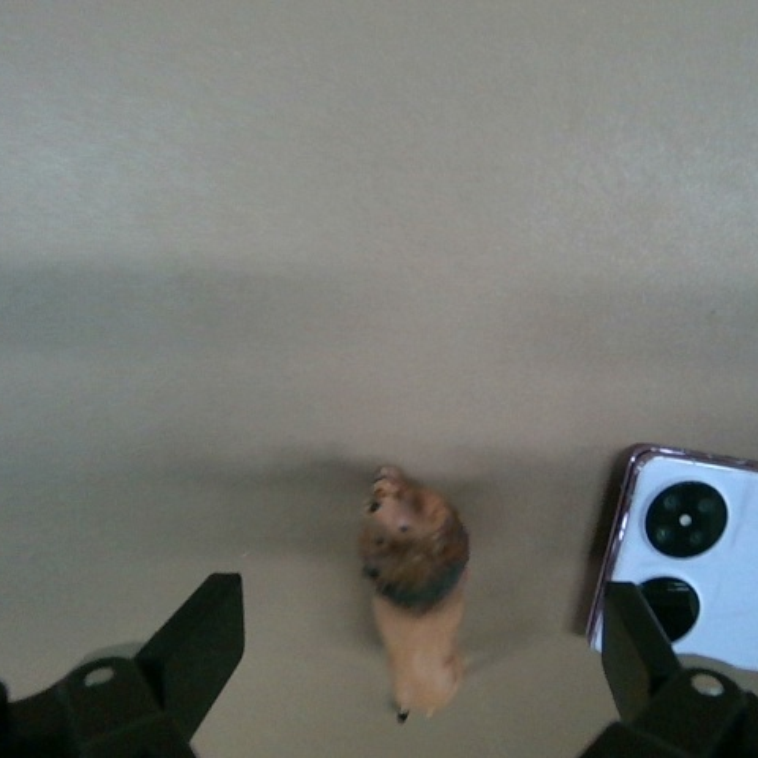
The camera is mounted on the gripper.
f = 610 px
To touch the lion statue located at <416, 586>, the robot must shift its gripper 4 mm left, 0 mm up and 19 mm forward.
